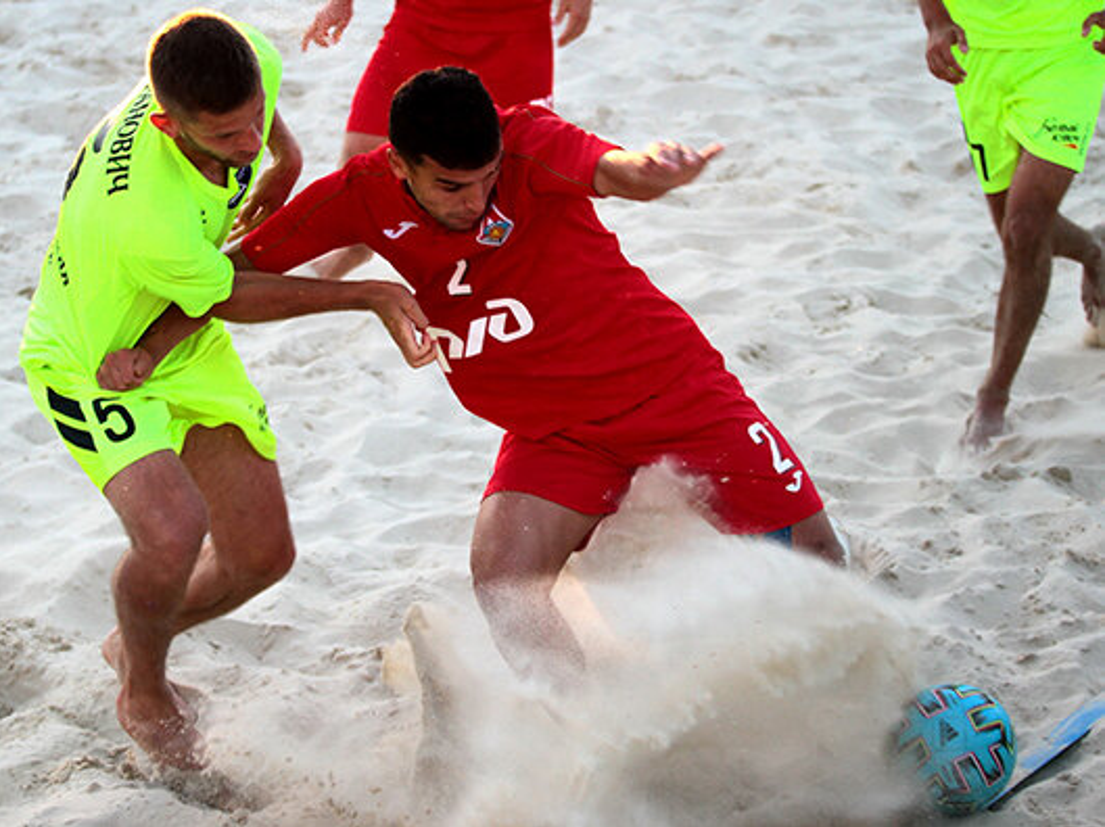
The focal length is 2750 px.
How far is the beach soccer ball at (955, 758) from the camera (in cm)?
577.7
